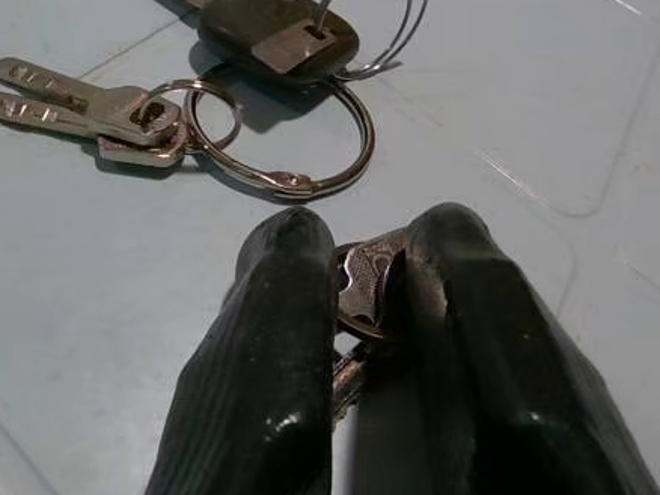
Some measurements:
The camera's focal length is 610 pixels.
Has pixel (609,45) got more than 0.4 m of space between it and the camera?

no

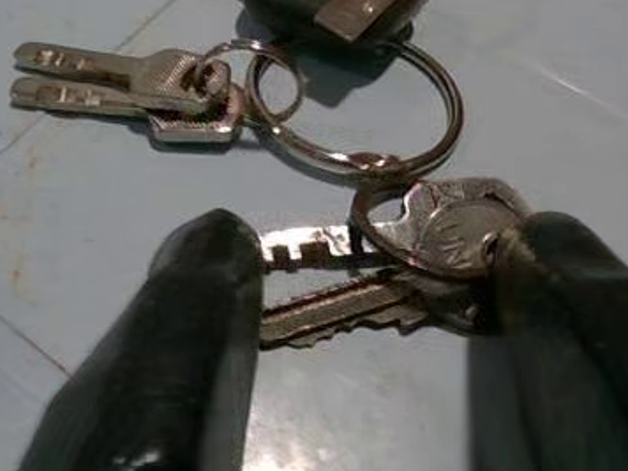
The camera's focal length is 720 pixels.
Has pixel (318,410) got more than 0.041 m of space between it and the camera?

yes

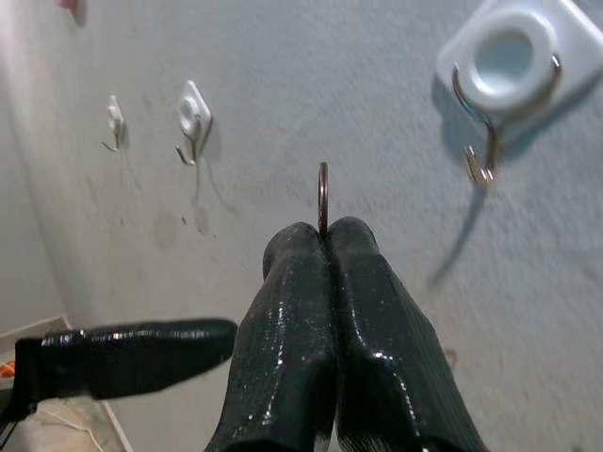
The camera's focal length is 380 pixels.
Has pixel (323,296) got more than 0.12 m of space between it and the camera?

no

